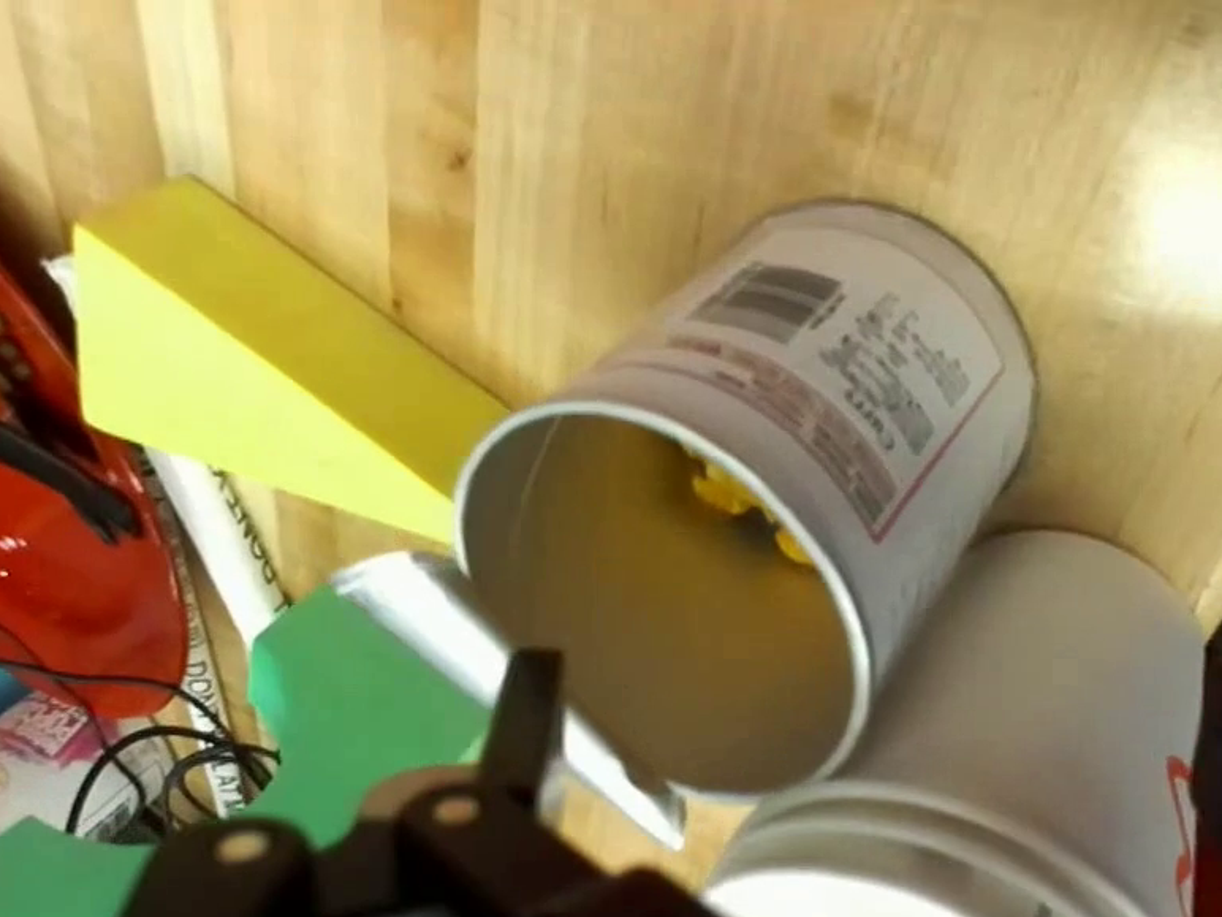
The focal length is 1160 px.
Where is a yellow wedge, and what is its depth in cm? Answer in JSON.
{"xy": [277, 371], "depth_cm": 28.1}
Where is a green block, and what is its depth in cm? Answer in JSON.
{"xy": [355, 713], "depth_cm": 35.4}
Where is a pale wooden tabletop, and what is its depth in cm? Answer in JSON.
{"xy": [1164, 95], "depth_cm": 18.4}
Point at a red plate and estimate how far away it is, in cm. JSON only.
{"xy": [56, 604], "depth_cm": 48.7}
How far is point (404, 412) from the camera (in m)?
0.28
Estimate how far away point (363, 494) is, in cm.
29.0
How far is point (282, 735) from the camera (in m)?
0.35
